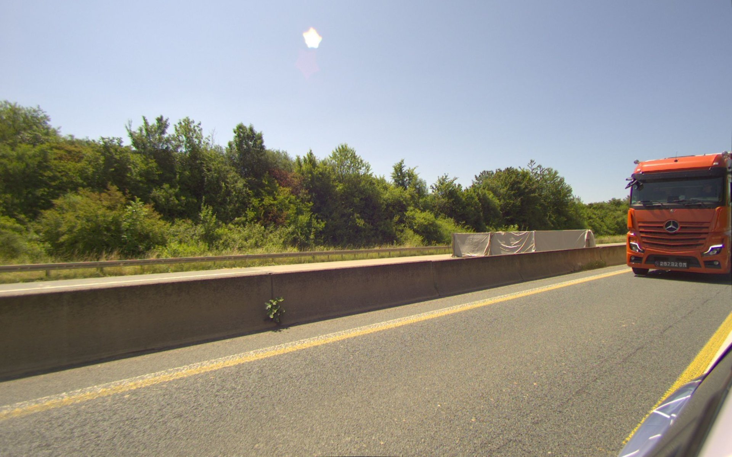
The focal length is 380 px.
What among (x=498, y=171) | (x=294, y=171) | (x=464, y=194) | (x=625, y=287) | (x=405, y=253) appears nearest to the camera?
(x=625, y=287)

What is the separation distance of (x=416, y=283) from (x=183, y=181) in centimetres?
2788

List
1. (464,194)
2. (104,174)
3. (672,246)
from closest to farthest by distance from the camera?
(672,246), (104,174), (464,194)

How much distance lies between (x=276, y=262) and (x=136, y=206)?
9285 millimetres

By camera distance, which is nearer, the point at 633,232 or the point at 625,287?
the point at 625,287

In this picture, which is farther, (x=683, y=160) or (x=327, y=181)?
(x=327, y=181)

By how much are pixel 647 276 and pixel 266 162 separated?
3197 centimetres

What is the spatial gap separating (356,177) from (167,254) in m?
22.3

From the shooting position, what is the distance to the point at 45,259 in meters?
20.5

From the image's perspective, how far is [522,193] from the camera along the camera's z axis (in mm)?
62319

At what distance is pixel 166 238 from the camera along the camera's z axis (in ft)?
82.1

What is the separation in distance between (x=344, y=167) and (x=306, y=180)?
737cm

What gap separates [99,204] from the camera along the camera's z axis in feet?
79.4

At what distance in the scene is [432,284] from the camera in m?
8.41

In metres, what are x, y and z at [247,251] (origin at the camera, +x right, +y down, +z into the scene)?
(-7.71, 1.80, 25.64)

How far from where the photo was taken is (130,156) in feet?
94.2

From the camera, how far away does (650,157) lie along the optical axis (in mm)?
13861

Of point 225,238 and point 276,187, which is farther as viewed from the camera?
point 276,187

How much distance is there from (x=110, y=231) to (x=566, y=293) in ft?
80.3

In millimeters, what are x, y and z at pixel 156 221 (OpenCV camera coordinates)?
(-13537, -197, 25100)

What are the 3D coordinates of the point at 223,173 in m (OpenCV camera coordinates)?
(-11.88, -4.25, 32.81)

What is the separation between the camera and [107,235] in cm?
2255

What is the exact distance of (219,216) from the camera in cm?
3029
